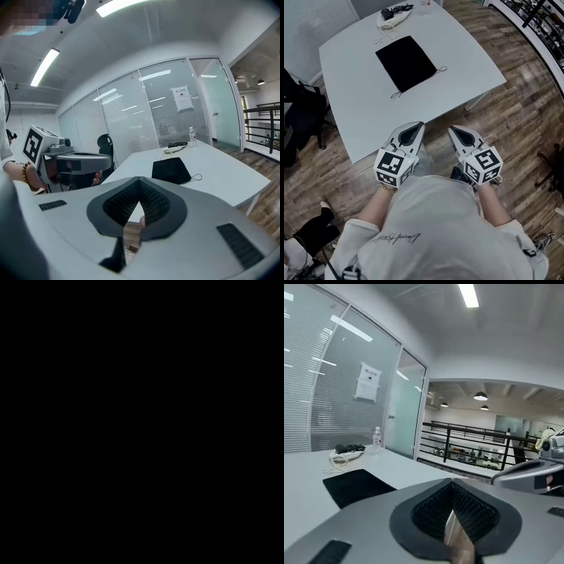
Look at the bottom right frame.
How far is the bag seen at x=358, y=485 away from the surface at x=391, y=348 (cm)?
194cm or so.
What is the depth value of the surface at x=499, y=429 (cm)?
417cm, roughly.
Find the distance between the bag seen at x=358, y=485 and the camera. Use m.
That's 0.44m.
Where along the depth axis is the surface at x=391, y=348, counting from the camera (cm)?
I'd estimate 164cm.
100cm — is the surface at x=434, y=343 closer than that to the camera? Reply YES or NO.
NO
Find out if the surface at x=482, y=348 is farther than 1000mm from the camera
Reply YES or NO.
YES
